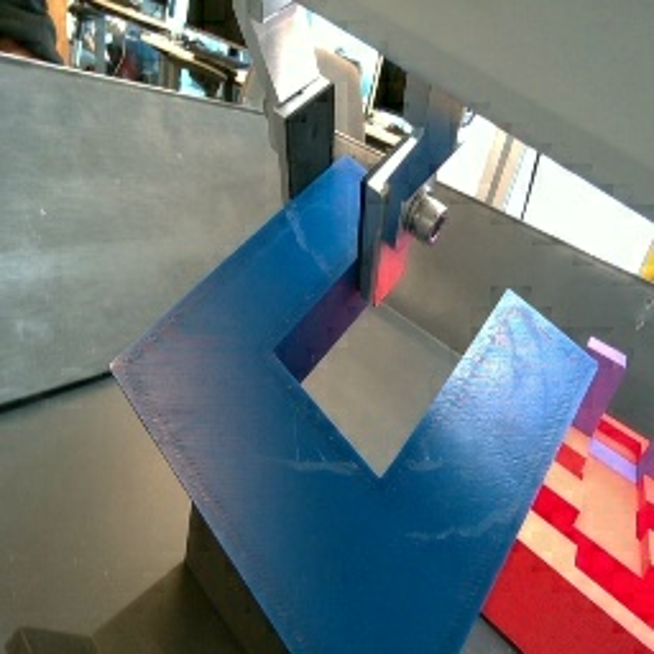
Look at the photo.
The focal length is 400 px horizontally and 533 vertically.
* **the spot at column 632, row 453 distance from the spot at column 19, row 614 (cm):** 47
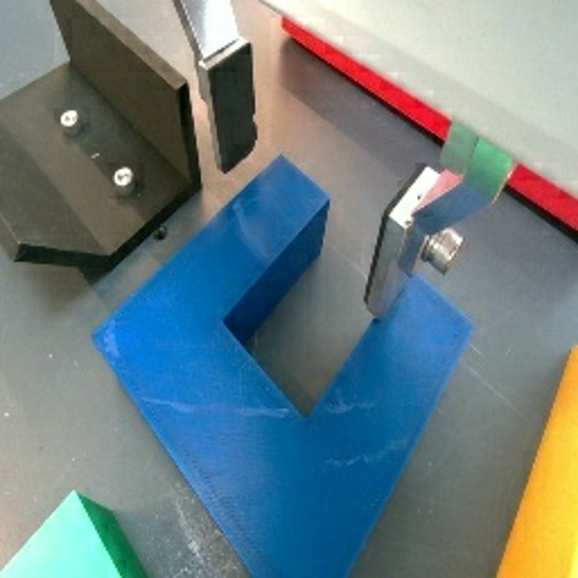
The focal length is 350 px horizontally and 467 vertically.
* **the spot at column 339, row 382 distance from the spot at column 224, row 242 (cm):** 6
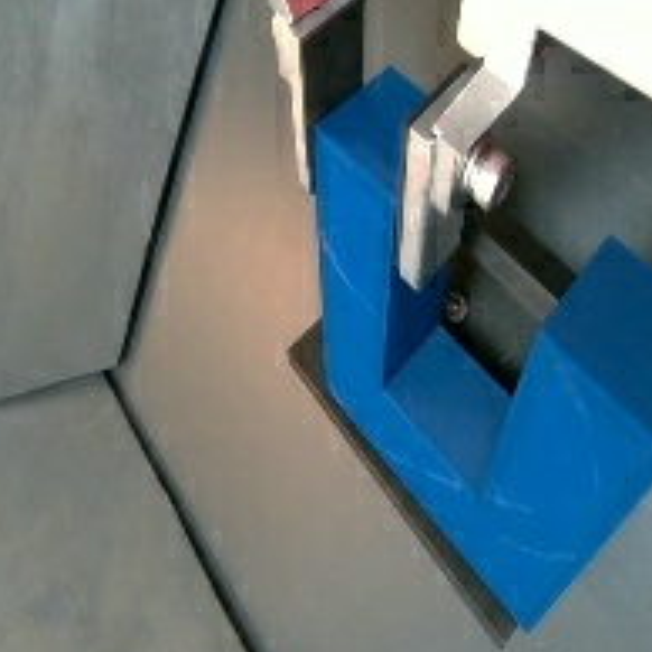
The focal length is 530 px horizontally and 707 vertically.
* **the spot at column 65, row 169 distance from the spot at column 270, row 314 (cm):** 15
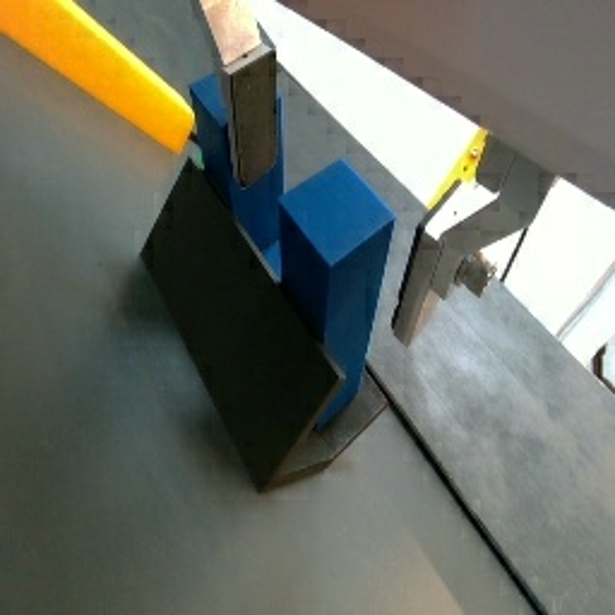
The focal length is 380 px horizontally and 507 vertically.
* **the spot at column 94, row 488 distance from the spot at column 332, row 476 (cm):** 12
